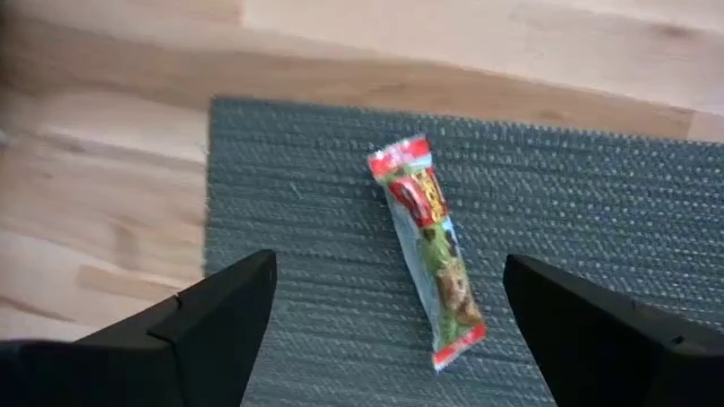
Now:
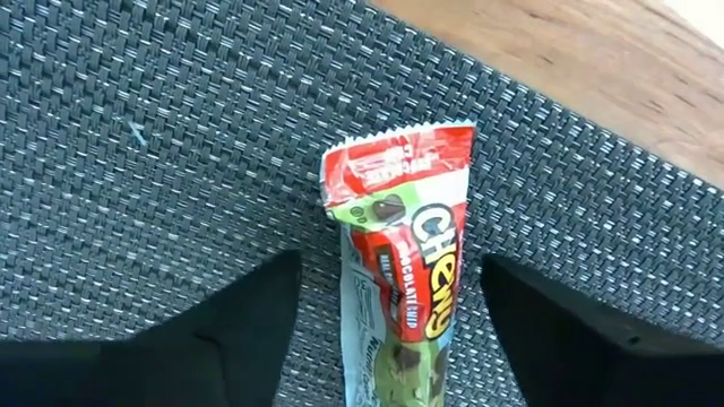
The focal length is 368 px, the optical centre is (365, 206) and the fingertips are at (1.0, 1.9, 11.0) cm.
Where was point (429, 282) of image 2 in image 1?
[426, 198]
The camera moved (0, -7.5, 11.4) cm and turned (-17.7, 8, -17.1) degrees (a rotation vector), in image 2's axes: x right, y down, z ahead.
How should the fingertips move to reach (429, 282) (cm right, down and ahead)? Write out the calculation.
Match in image 1: (426, 198)
Lens distortion: small
Without the rotation = (426, 198) rotated by (17.7, -8, 17.1) degrees = (393, 94)
Disparity in y = 94 - 282 = -188 px
Pixels from centre = 94 - 206 = -112 px
Depth = (focal length * move down - pixels from centre * move ahead) / disparity = (368 * (-7.5) - (-112) * 11.4) / (-188) = (-2760 - (-1276.8)) / (-188) = -1483.2 / (-188) = 7.9 cm
Right of the camera = (x - centre x) * depth / focal length = (429 - 365) * 7.9 / 368 = 1.4 cm
Down from the camera = (y - centre y) * depth / focal length = (282 - 206) * 7.9 / 368 = 1.6 cm
Offset = (right, down, depth) - fingertips = (1.4, 1.6, 7.9) - (1.0, 1.9, 11.0) = (0.4, -0.3, -3.1) cm
Between the fingers? maybe
